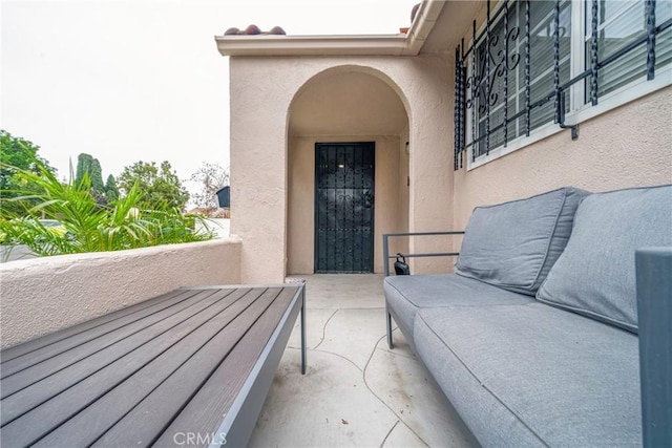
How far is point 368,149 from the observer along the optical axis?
4.55 meters

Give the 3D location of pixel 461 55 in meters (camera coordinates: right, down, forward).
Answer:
(1.30, -1.75, 2.54)

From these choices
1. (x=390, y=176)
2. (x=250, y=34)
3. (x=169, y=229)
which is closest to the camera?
(x=169, y=229)

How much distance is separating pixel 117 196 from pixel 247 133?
1.35 meters

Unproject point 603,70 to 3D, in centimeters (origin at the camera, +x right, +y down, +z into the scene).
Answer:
(143, -82, 131)

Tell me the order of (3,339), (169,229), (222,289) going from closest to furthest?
(3,339) < (222,289) < (169,229)

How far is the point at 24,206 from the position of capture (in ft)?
4.19

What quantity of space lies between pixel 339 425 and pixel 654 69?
2006mm

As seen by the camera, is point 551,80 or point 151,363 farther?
point 551,80

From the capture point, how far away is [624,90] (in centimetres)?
115

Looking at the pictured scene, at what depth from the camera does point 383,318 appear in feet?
7.38

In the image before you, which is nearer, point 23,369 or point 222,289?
point 23,369

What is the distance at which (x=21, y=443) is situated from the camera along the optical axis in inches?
16.6

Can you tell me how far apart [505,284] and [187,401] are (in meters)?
1.45

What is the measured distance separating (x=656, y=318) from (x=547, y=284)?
3.04 feet

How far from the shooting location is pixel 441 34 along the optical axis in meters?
2.40

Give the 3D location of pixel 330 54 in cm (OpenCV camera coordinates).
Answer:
(-6, -182, 262)

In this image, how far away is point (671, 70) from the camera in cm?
97

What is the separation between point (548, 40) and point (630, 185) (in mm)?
1199

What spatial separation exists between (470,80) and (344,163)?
245 centimetres

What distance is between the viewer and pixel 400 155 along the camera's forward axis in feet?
14.6

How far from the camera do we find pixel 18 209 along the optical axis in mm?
1290

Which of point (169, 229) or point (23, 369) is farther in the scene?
point (169, 229)
